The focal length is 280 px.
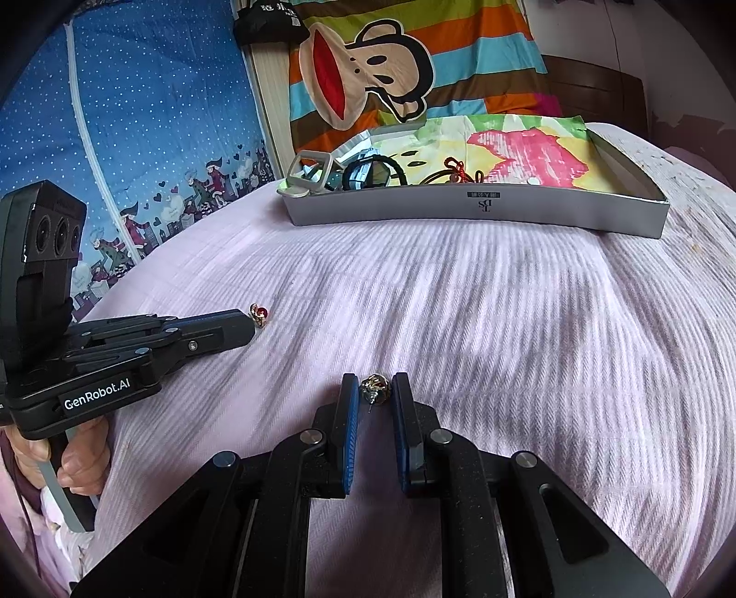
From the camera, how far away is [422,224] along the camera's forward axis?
195mm

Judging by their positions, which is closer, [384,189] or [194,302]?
[194,302]

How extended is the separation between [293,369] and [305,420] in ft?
0.089

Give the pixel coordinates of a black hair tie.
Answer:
[382, 168]

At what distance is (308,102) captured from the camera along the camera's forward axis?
1105 mm

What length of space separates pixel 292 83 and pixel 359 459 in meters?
1.599

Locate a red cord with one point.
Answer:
(460, 170)

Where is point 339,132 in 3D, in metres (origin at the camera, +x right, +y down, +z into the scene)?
(-0.138, -0.820, 1.116)

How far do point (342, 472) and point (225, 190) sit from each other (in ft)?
3.538

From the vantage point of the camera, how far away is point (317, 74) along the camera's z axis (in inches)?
40.37

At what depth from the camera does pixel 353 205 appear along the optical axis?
0.219 meters

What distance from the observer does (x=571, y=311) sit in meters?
0.106

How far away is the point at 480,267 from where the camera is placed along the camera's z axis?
5.54 inches

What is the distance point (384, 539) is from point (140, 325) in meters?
0.165

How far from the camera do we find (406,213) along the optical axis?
0.209 metres

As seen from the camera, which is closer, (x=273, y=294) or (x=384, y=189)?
(x=273, y=294)

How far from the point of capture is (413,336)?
0.127 metres

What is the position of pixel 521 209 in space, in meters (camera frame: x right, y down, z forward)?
(0.108, -0.072, 0.171)

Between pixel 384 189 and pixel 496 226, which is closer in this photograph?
pixel 496 226
